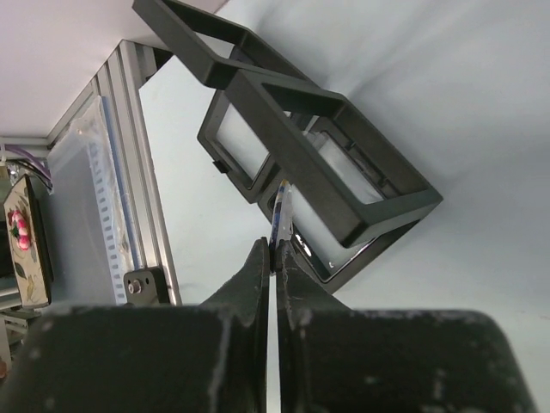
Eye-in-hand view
**Which is nearest the camera out of the spot at (471, 147) and the metal rail at (137, 171)?
1. the metal rail at (137, 171) 2. the spot at (471, 147)**
2.

**What's the camera depth reading for the spot at (332, 69)?
1. 29 cm 2. 17 cm**
2.

**Judging from the image, how far is the metal rail at (137, 171) from the spot at (332, 69)?
1. 7 cm 2. 15 cm 3. 22 cm 4. 10 cm**
3.

**Please report the distance between the lens and the spot at (198, 224).
1. 27 cm 2. 48 cm**
1.

**How far is the spot at (397, 120) located from the spot at (93, 180)?
1. 36 cm 2. 20 cm**
1.

**What distance is the spot at (397, 120) from the camera at?
1. 15 cm 2. 9 cm**
1.

**the spot at (266, 280) or the spot at (370, 181) nearer to camera
1. the spot at (370, 181) 2. the spot at (266, 280)**
2.

**i need the depth for the spot at (93, 180)
1. 39 cm 2. 80 cm**
1.

